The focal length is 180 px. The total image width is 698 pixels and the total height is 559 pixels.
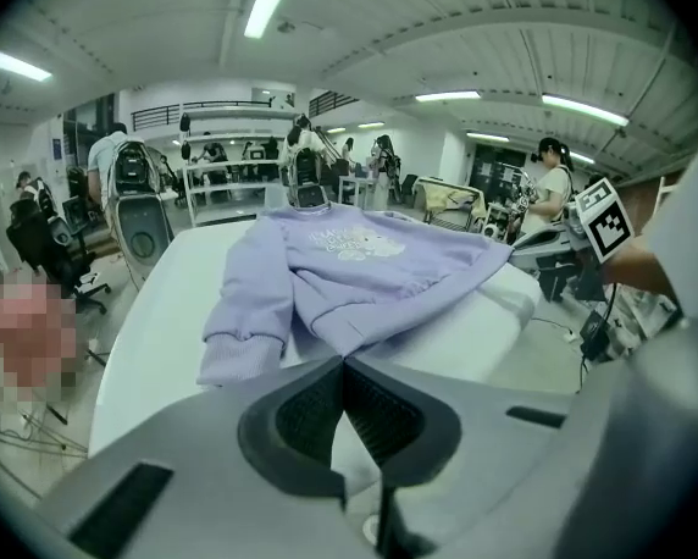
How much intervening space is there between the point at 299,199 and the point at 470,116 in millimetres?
5188

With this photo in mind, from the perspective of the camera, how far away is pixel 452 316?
0.801 ft

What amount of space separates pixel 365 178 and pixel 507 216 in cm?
325.5

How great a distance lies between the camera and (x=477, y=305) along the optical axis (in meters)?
0.269

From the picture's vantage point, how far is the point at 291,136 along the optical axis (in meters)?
1.588

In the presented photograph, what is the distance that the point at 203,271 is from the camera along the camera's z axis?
0.872ft

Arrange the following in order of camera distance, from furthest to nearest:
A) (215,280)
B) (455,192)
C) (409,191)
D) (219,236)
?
(409,191)
(455,192)
(219,236)
(215,280)

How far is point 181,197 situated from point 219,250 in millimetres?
4599

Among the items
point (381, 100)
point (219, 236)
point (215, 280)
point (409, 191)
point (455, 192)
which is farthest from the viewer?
point (409, 191)

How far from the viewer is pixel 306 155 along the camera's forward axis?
65.82 inches

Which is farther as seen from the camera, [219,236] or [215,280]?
[219,236]

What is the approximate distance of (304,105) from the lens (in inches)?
102.95

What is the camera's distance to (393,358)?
0.521ft

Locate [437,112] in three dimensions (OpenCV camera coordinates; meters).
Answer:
(2.356, -4.260, 3.484)

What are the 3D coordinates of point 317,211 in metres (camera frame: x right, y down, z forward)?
(-0.090, -0.197, 0.509)

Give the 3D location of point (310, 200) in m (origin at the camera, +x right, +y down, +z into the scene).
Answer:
(-0.435, -0.899, 1.964)

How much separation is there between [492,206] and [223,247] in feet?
14.119

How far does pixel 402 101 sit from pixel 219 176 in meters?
4.591

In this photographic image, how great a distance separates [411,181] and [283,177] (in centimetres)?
387.8

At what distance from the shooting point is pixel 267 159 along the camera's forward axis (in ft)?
8.396

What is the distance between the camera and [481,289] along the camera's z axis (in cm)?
31.1

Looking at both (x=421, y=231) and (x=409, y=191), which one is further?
(x=409, y=191)

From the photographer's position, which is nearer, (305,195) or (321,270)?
(321,270)
